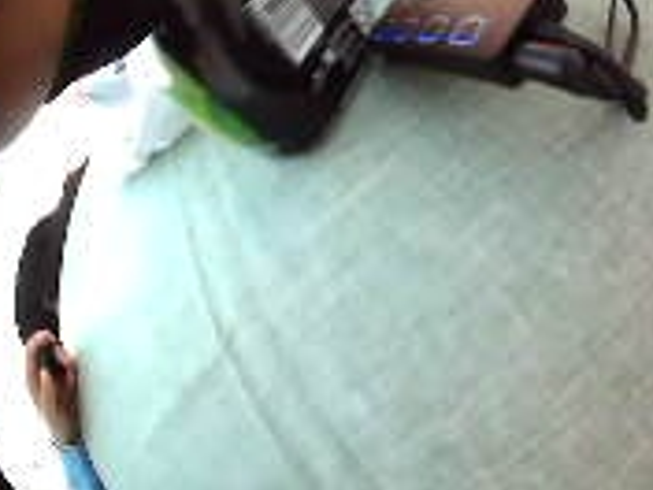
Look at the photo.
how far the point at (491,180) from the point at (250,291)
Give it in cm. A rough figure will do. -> 11 cm
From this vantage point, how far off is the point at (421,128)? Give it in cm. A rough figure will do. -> 11 cm
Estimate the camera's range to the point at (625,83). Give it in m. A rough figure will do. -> 0.05 m
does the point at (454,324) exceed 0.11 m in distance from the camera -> no
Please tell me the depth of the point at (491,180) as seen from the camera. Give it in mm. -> 89 mm
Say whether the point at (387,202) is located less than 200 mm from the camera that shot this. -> yes
